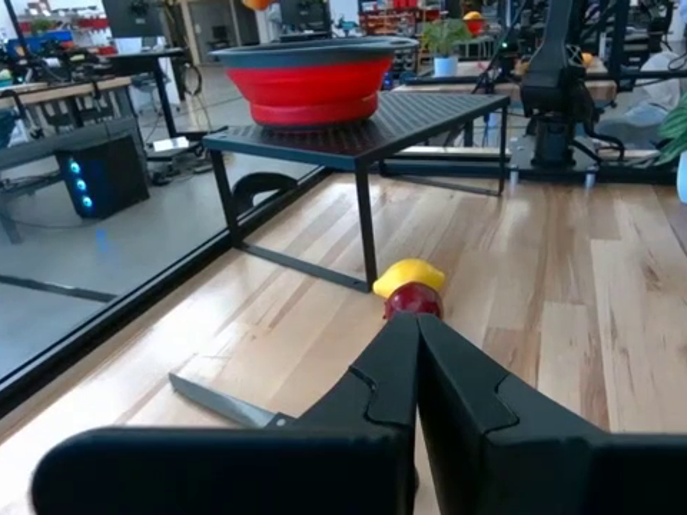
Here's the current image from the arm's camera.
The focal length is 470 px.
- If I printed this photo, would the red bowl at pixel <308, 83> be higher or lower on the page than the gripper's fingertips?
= higher
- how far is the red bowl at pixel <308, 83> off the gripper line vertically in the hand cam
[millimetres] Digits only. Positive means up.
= 64
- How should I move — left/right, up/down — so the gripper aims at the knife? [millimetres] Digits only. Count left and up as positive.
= [91, -150]
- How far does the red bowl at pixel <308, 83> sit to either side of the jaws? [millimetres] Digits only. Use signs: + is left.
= 73
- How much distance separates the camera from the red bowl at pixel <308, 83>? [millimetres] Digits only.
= 436
